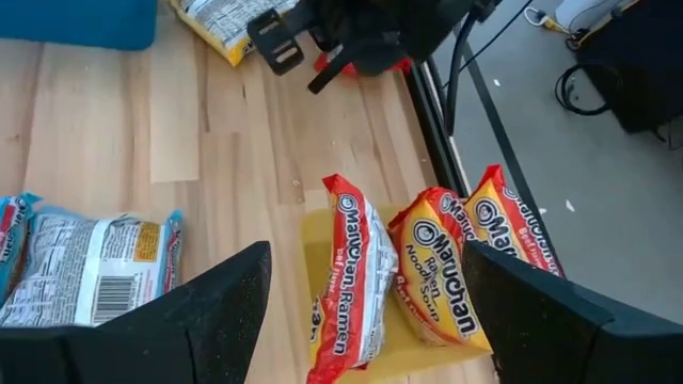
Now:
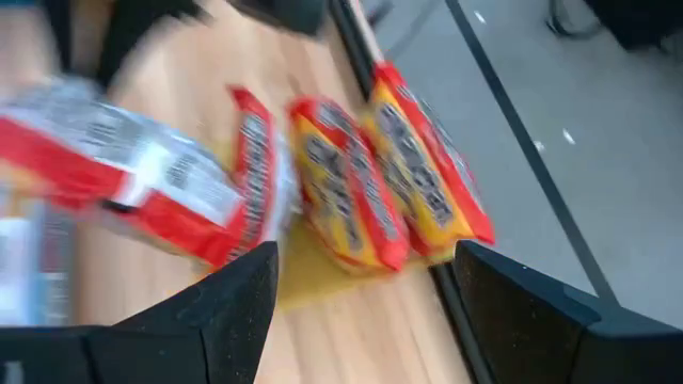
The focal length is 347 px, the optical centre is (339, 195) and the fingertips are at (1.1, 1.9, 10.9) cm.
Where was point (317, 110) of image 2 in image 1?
[441, 201]
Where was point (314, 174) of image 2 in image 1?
[417, 252]
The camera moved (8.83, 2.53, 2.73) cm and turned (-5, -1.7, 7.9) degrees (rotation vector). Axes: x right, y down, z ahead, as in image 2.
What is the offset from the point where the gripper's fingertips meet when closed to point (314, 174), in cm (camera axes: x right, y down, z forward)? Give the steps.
Same point in image 1: (417, 252)
Lens distortion: small
Corrected for the turn = (417, 252) rotated by (5, 1.7, -7.9) degrees = (432, 210)
Parallax in x = 432 - 314 = 118 px
Pixels from centre = 432 - 339 = 93 px
Depth = (focal length * move right - pixels from centre * move ahead) / parallax = (347 * 8.83 - 93 * 2.73) / 118 = (3064.01 - 253.89) / 118 = 2810.12 / 118 = 23.8 cm
Right of the camera = (x - centre x) * depth / focal length = (314 - 339) * 23.8 / 347 = -1.7 cm
Down from the camera = (y - centre y) * depth / focal length = (174 - 195) * 23.8 / 347 = -1.4 cm
From the fingertips = (right, down, depth) - fingertips = (-1.7, -1.4, 23.8) - (1.1, 1.9, 10.9) = (-2.8, -3.3, 12.9) cm
Is that point where the fingertips would close? no
